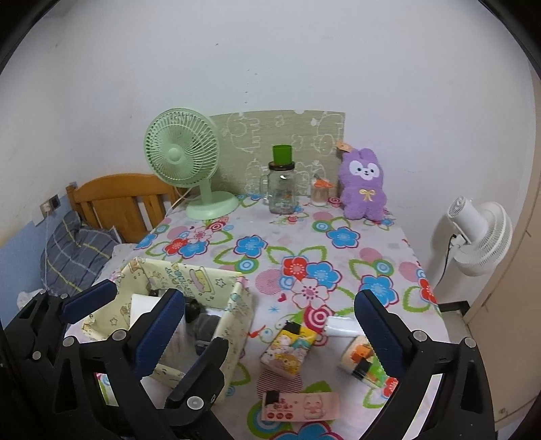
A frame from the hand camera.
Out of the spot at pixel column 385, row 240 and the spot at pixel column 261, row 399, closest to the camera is the spot at pixel column 261, row 399.
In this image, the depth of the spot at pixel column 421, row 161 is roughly 53.0 cm.
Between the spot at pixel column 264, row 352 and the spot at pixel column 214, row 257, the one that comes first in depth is the spot at pixel column 264, row 352.
